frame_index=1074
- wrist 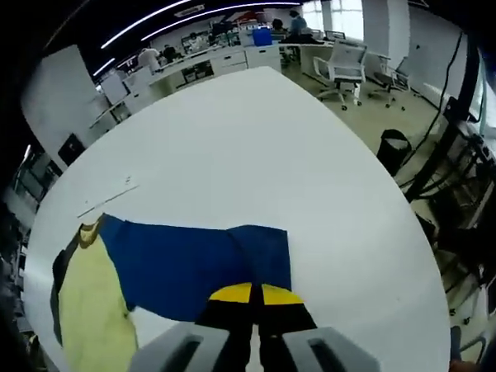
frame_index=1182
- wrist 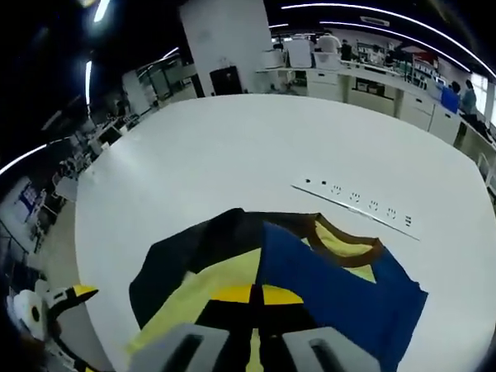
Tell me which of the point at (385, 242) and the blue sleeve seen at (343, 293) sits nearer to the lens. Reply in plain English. Weighing the point at (385, 242) against the blue sleeve seen at (343, 293) for camera distance, the nearer is the blue sleeve seen at (343, 293).
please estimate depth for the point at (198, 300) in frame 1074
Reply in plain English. Relative to the camera, the point at (198, 300) in frame 1074 sits at a depth of 16.0 cm.
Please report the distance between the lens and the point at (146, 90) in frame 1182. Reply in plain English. The distance from the camera to the point at (146, 90) in frame 1182 is 453.0 cm.
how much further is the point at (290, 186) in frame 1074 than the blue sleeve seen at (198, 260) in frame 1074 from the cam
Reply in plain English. Relative to the camera, the point at (290, 186) in frame 1074 is deeper than the blue sleeve seen at (198, 260) in frame 1074 by 4.9 cm.
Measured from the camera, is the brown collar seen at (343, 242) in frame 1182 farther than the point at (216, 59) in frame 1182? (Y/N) N
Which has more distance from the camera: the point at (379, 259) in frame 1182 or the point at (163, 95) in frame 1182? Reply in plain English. Between the point at (163, 95) in frame 1182 and the point at (379, 259) in frame 1182, the more distant from the lens is the point at (163, 95) in frame 1182.
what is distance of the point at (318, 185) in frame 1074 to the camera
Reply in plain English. Measured from the camera, the point at (318, 185) in frame 1074 is 23.2 cm away.
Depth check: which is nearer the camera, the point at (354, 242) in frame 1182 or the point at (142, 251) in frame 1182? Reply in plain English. Between the point at (354, 242) in frame 1182 and the point at (142, 251) in frame 1182, the one that comes first in depth is the point at (354, 242) in frame 1182.
